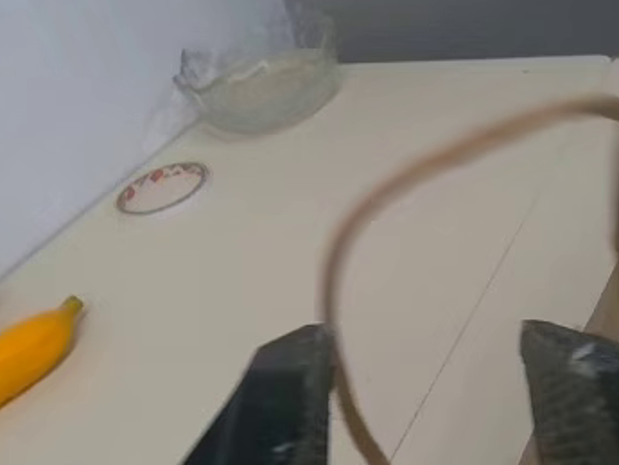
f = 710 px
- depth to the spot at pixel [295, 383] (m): 0.079
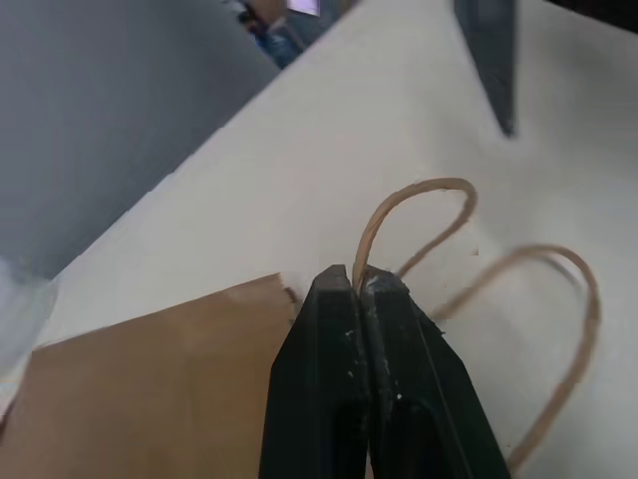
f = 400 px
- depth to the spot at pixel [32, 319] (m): 0.543
